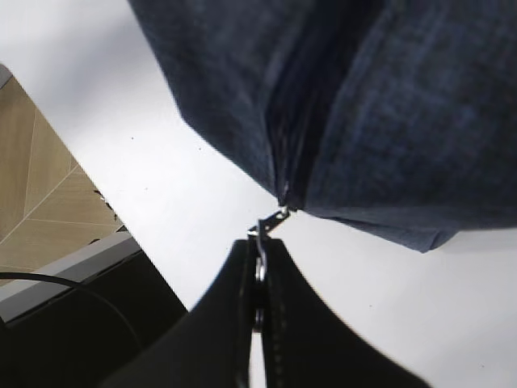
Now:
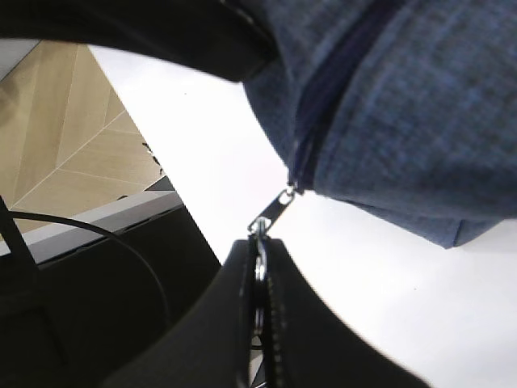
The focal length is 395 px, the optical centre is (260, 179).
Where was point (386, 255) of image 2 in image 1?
[341, 277]
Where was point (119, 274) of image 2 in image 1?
[93, 323]
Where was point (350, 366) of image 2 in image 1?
on the gripper
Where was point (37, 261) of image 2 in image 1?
[5, 319]
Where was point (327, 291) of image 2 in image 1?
hidden
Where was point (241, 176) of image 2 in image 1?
[194, 214]
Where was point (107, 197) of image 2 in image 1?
[80, 242]
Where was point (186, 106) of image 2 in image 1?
[134, 151]
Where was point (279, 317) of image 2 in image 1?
on the gripper
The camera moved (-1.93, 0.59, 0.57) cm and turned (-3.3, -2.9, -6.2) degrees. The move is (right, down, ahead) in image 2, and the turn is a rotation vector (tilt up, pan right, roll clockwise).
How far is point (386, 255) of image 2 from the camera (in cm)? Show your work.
In image 1: (341, 277)
Lens distortion: small
With the camera's turn undone = (341, 277) rotated by (3.3, 2.9, 6.2) degrees = (351, 263)
Parallax in x = 351 - 386 = -35 px
Pixels from centre = 351 - 260 = 91 px
Depth = (focal length × move right - pixels from centre × move ahead) / parallax = (395 × (-1.93) - 91 × 0.57) / (-35) = (-762.35 - 51.87) / (-35) = -814.22 / (-35) = 23.3 cm
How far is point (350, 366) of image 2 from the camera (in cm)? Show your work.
In image 1: it moves with the camera, so can't triangulate
Depth by eye ≈ 6.0 cm
